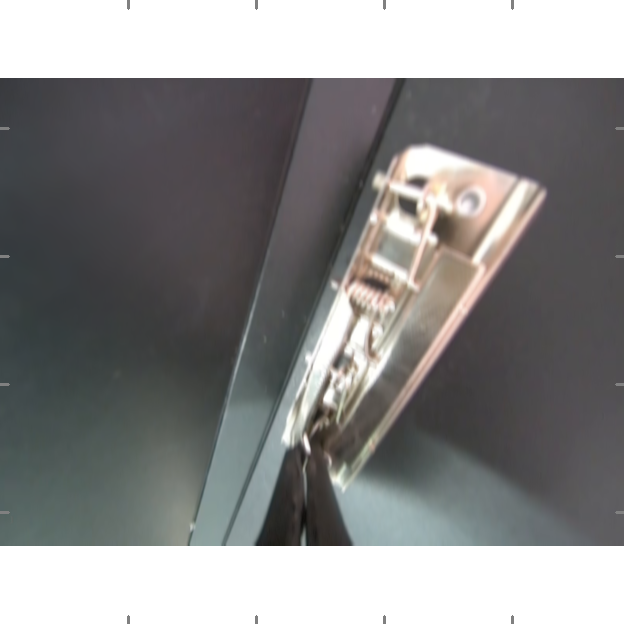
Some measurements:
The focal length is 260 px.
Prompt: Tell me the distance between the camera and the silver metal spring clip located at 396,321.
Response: ~80 mm

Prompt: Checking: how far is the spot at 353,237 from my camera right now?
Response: ~81 mm

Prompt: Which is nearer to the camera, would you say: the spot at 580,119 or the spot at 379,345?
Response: the spot at 580,119

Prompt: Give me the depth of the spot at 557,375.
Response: ~70 mm

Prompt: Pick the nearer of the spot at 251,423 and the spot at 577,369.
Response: the spot at 577,369

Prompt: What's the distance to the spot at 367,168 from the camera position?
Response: ~73 mm

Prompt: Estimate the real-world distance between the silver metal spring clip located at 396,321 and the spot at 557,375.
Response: ~41 mm

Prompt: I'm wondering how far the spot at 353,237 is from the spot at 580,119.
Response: ~50 mm

